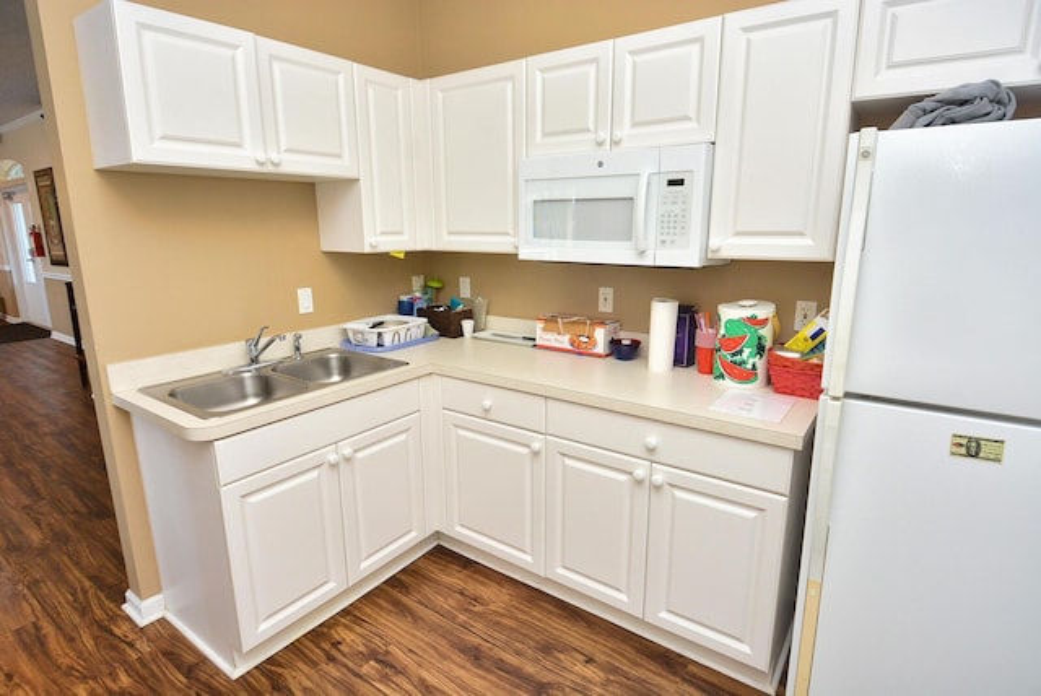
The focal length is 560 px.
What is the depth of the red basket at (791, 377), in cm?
183.0
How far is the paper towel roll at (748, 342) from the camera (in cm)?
192.9
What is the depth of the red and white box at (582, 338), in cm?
244.1
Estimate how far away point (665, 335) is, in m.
2.13
